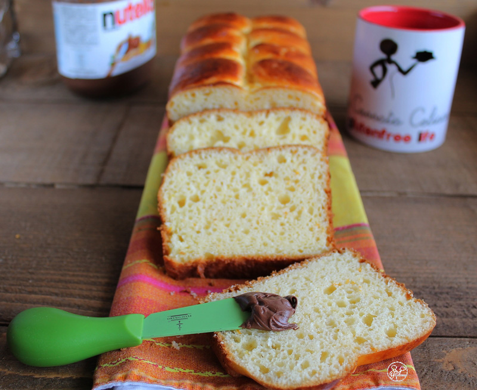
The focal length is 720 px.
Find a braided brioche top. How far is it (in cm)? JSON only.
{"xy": [247, 58], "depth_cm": 58.4}
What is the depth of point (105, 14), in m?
0.605
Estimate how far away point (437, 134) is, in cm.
58.0
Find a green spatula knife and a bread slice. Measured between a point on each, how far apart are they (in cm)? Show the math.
Green spatula knife: at (108, 332), depth ≈ 39.3 cm
Bread slice: at (244, 211), depth ≈ 46.1 cm
Offset across the image ≈ 9.9 cm
Depth offset = 46.1 - 39.3 = 6.8 cm
Total distance = √(offset across the image² + depth offset²) = √(9.9² + 6.8²) = 12.0 cm
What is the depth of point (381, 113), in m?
0.568
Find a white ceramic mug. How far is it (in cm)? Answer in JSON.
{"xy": [403, 77], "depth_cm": 54.9}
